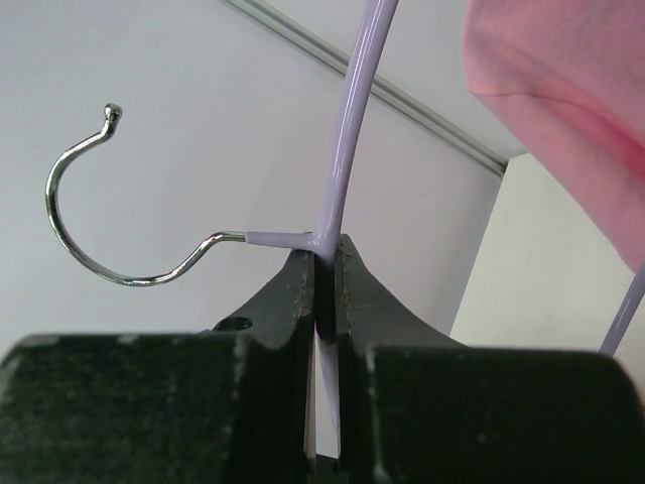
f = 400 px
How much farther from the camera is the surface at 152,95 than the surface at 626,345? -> 179 millimeters.
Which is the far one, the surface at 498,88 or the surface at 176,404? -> The surface at 498,88.
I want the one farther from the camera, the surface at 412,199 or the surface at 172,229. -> The surface at 412,199.
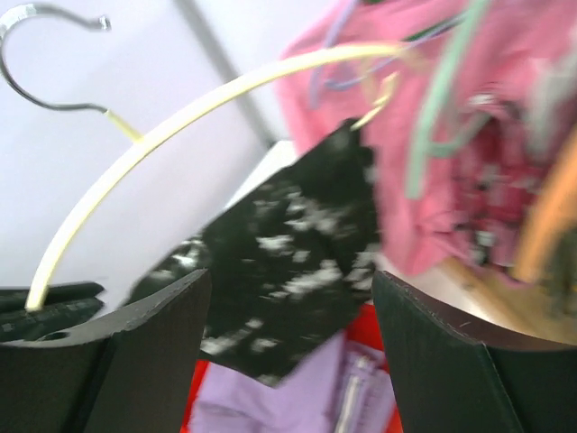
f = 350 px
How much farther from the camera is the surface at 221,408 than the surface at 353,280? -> 199 millimeters.
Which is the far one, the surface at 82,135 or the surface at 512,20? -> The surface at 82,135.
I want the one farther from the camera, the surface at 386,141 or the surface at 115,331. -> The surface at 386,141.
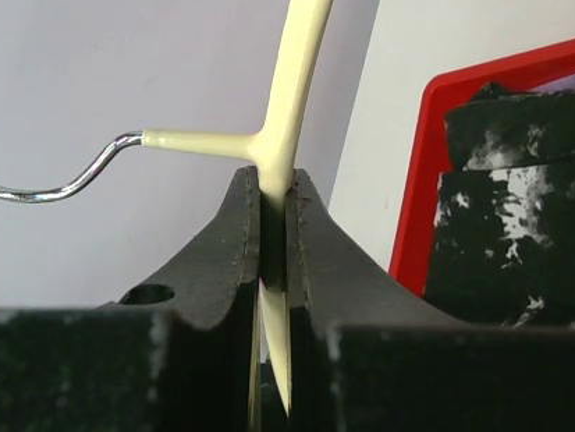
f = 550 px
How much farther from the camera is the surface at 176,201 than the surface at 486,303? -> 280 millimeters.
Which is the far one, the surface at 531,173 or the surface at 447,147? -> The surface at 447,147.
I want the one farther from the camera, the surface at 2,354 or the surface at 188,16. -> The surface at 188,16.
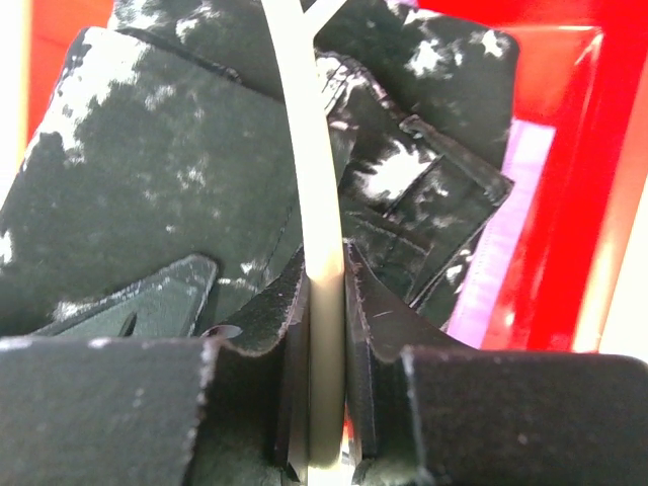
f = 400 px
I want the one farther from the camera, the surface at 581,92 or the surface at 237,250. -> The surface at 581,92.
